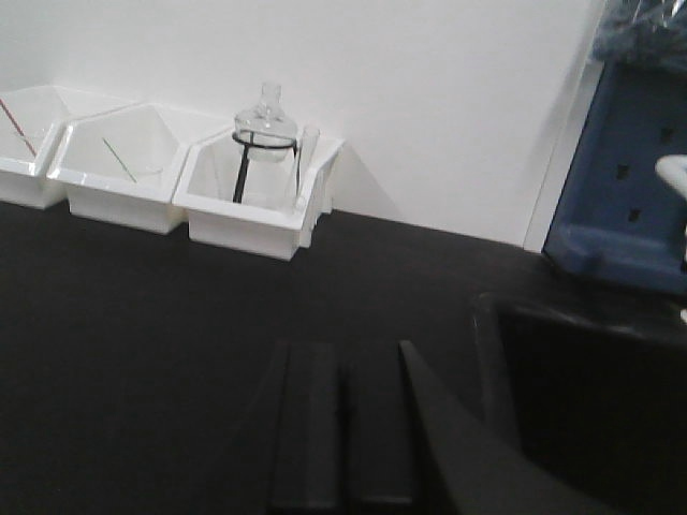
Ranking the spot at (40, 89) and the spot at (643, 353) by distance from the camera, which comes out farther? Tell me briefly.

The spot at (40, 89), by depth.

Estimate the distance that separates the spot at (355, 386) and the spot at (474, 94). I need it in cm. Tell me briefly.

About 67.7 centimeters, straight-line.

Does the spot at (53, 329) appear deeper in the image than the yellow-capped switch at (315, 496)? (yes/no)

This image doesn't seem to have a yellow-capped switch in it.

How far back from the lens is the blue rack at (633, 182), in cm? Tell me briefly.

It's 69.6 centimeters away.

